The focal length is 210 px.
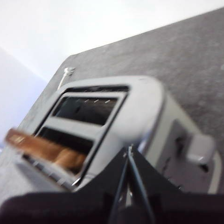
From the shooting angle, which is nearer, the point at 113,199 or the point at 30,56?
the point at 113,199

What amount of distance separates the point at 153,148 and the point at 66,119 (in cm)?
14.7

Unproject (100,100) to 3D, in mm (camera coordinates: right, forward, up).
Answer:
(-15, 261, 14)

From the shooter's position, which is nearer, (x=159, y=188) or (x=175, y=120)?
(x=159, y=188)

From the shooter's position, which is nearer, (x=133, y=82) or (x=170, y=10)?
(x=133, y=82)

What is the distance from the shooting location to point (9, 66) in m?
1.356

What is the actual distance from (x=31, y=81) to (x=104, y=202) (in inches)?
58.97

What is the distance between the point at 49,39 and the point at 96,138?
93.5 centimetres

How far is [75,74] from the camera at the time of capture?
0.890 m

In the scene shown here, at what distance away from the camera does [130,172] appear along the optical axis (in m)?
0.111

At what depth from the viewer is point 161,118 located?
0.189 meters

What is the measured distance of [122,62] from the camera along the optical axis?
26.59 inches

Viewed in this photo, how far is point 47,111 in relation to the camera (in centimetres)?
33.9

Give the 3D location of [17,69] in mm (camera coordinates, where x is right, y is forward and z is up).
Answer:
(-592, 1384, 267)

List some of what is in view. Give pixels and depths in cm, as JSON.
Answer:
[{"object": "button", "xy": [200, 148], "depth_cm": 18.4}]

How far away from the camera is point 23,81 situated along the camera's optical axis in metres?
1.415

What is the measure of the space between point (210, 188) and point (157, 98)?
0.468 feet

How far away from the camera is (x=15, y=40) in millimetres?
1198
